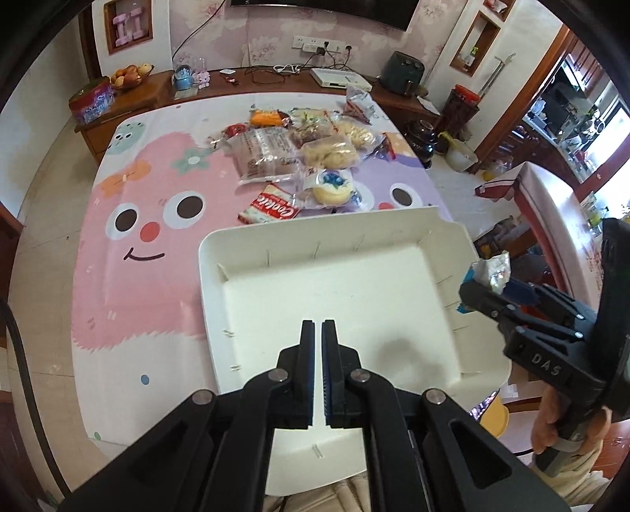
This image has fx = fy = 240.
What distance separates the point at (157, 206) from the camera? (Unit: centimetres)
Close to 30.4 centimetres.
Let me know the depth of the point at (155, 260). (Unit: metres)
Its depth is about 0.274 metres.
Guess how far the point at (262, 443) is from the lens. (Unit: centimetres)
The point at (262, 443) sits about 5.0 centimetres away.
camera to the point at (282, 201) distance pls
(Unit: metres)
0.325 metres, roughly.
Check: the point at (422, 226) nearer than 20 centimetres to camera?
No
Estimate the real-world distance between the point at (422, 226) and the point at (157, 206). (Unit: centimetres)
Estimated: 39.2 centimetres.
